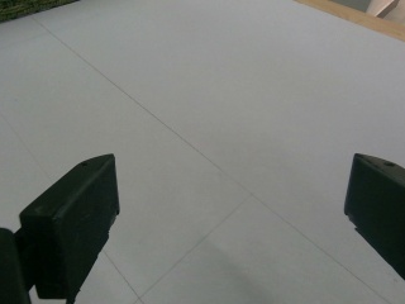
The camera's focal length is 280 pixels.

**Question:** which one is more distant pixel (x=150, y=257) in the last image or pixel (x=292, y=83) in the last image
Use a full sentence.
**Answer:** Between pixel (x=150, y=257) in the last image and pixel (x=292, y=83) in the last image, the greater distance from the camera belongs to pixel (x=292, y=83) in the last image.

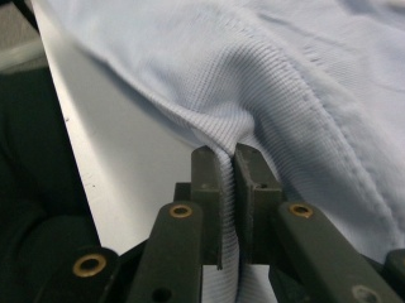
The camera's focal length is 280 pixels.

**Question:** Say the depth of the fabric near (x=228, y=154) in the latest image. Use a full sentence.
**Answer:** Relative to the camera, the fabric near (x=228, y=154) in the latest image sits at a depth of 0.106 meters.

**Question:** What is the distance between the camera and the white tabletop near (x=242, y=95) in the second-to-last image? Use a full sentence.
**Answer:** By my estimate, the white tabletop near (x=242, y=95) in the second-to-last image is 0.259 meters from the camera.

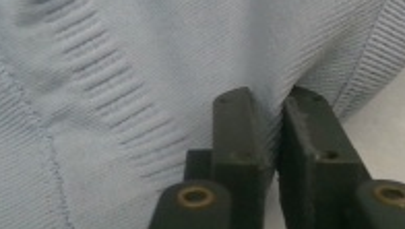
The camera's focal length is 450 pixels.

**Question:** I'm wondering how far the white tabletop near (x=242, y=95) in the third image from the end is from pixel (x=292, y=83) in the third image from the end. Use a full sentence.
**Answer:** The real-world distance between pixel (x=292, y=83) in the third image from the end and the white tabletop near (x=242, y=95) in the third image from the end is approximately 0.057 meters.

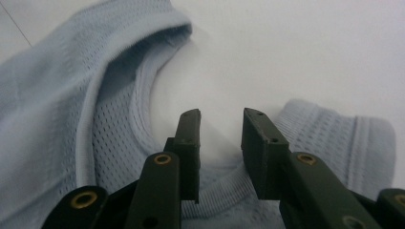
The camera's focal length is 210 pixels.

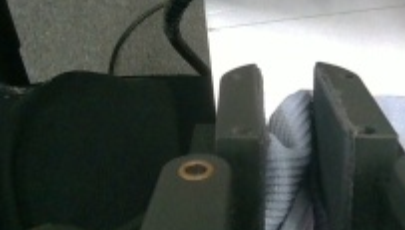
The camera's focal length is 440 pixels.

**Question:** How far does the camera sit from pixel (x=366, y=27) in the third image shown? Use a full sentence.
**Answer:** Looking through the camera, pixel (x=366, y=27) in the third image shown is about 0.096 meters away.

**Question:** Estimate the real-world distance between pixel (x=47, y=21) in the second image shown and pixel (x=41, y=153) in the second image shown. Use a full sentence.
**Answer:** Taking depth into account, pixel (x=47, y=21) in the second image shown and pixel (x=41, y=153) in the second image shown are 0.130 meters apart.

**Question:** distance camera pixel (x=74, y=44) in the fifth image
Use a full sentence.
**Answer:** The range from the camera to pixel (x=74, y=44) in the fifth image is 1.080 meters.

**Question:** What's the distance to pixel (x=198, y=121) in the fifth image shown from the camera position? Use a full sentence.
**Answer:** The depth of pixel (x=198, y=121) in the fifth image shown is 0.273 meters.

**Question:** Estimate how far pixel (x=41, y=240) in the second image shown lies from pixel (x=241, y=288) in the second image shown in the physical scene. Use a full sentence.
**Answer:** The 3D distance between pixel (x=241, y=288) in the second image shown and pixel (x=41, y=240) in the second image shown comes to 0.226 meters.

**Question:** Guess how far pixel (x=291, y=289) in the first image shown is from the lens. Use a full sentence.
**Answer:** Relative to the camera, pixel (x=291, y=289) in the first image shown sits at a depth of 0.152 meters.

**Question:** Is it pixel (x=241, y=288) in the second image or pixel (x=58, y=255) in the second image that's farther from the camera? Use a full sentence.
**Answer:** As for pixel (x=241, y=288) in the second image and pixel (x=58, y=255) in the second image, the farther away is pixel (x=58, y=255) in the second image.

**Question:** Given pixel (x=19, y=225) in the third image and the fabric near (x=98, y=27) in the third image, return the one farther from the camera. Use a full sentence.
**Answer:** Between pixel (x=19, y=225) in the third image and the fabric near (x=98, y=27) in the third image, the more distant from the lens is the fabric near (x=98, y=27) in the third image.

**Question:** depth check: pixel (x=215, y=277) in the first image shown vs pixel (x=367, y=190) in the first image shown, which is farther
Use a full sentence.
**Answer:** Of pixel (x=215, y=277) in the first image shown and pixel (x=367, y=190) in the first image shown, the one farther from the camera is pixel (x=215, y=277) in the first image shown.

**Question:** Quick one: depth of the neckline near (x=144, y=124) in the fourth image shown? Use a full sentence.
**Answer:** The range from the camera to the neckline near (x=144, y=124) in the fourth image shown is 0.120 meters.

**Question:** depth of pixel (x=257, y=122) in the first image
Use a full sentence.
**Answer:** The camera is separated from pixel (x=257, y=122) in the first image by 0.237 meters.

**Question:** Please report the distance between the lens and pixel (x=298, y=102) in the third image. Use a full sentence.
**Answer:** Pixel (x=298, y=102) in the third image is at a depth of 0.095 meters.

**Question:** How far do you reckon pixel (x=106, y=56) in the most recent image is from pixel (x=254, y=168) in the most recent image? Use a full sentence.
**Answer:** The distance from pixel (x=106, y=56) in the most recent image to pixel (x=254, y=168) in the most recent image is 1.012 meters.

